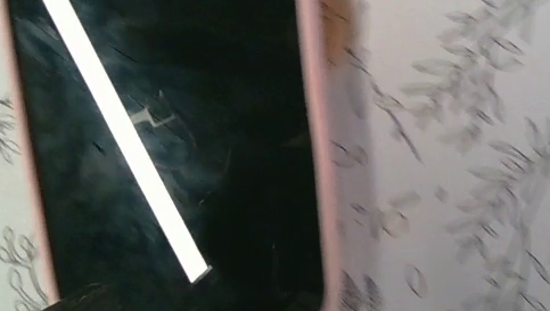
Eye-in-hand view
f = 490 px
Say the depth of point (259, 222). about 12.2 centimeters
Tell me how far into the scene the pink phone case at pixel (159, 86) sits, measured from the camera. about 12.1 centimeters
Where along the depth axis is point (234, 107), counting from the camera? about 11.9 centimeters
